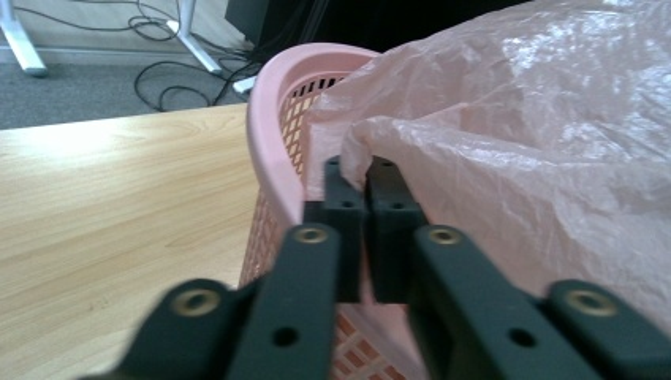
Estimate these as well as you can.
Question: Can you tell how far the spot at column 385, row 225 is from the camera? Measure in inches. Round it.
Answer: 3 inches

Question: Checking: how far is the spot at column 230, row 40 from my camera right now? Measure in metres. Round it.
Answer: 2.11 metres

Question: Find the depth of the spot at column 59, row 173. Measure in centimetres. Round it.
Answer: 36 centimetres

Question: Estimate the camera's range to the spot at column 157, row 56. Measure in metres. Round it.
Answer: 1.70 metres

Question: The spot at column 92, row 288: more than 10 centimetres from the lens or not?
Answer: yes

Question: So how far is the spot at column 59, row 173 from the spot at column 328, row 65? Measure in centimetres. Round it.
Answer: 33 centimetres

